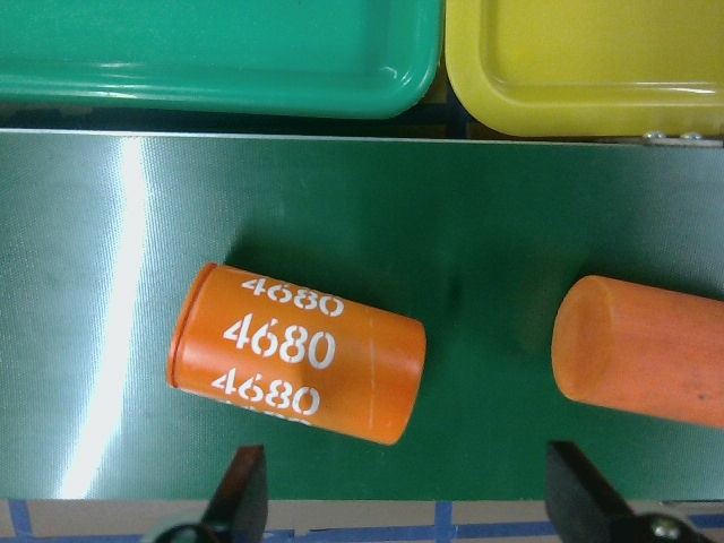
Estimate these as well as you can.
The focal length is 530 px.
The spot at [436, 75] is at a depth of 0.229 m.
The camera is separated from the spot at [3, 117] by 0.241 m.
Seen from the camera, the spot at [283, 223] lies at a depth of 0.196 m.
